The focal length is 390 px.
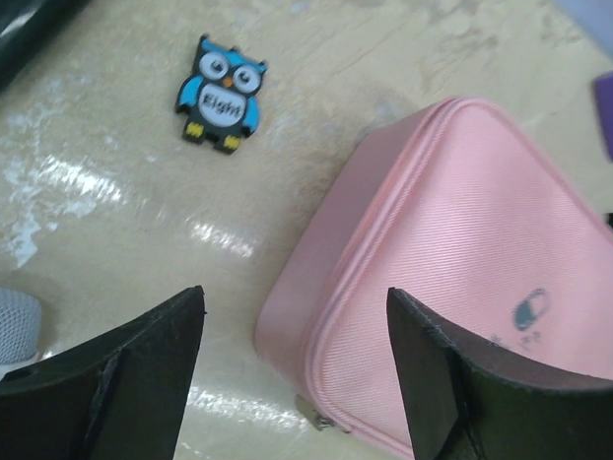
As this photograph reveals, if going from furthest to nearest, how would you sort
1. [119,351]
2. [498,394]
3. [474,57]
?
[474,57] > [119,351] > [498,394]

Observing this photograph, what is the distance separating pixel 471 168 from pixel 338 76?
13.9 cm

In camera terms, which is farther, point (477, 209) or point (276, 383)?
point (276, 383)

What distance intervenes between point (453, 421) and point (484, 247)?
17.7cm

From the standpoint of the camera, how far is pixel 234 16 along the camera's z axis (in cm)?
28.2

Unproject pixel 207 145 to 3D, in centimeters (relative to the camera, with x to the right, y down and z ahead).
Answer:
(-6.9, -5.9, 27.0)

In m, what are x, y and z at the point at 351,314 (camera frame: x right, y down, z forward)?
(0.024, 0.044, 0.200)

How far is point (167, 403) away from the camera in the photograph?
109 mm

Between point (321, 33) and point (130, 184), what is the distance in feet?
0.628

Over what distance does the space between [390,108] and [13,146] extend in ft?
0.899

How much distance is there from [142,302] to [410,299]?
18.7 centimetres

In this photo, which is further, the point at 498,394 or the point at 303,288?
the point at 303,288

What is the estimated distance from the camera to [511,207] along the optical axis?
0.248 metres

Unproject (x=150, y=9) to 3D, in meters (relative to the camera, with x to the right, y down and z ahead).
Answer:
(-0.105, -0.148, 0.259)

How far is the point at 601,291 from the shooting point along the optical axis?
28.3 centimetres

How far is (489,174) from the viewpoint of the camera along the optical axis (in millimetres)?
244

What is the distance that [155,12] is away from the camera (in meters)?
0.260

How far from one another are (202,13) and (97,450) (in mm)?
281

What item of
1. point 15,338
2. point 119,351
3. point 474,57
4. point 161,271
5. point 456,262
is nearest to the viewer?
point 119,351

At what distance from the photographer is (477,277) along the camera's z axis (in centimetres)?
23.0

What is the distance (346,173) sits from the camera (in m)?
0.289

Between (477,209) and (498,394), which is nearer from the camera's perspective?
(498,394)

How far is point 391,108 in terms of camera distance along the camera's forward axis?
0.336 metres
